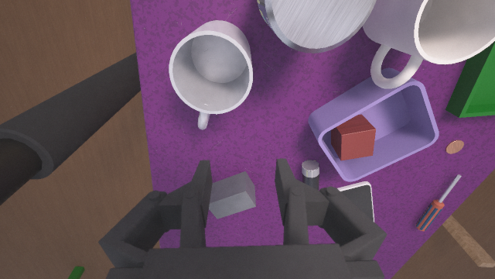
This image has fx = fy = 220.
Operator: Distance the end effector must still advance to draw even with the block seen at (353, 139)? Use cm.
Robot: roughly 13.6 cm
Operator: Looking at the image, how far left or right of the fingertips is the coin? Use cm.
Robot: right 32.1 cm
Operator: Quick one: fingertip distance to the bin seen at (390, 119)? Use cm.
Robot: roughly 28.1 cm
